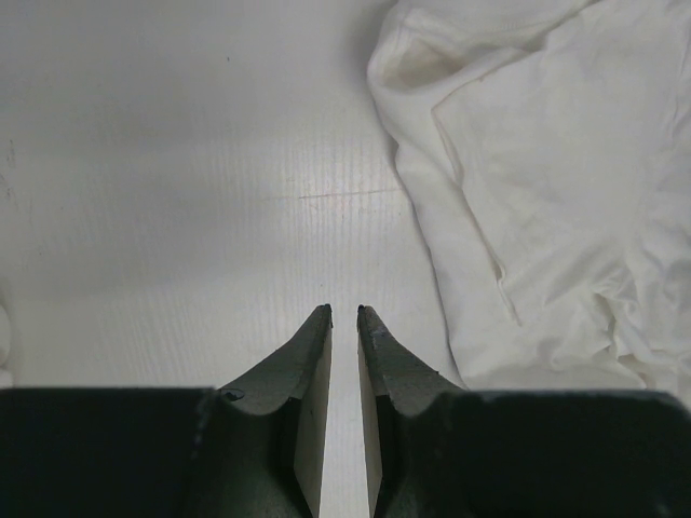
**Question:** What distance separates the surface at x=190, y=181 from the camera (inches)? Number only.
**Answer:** 8.7

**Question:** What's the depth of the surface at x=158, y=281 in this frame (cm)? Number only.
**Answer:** 23.3

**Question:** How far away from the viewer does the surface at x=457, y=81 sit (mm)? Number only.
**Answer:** 240

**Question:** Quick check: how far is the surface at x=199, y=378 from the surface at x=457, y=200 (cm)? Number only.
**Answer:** 19.4

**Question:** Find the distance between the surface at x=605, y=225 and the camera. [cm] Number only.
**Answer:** 30.0

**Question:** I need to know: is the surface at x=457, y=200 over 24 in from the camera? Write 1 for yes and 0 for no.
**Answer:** 0

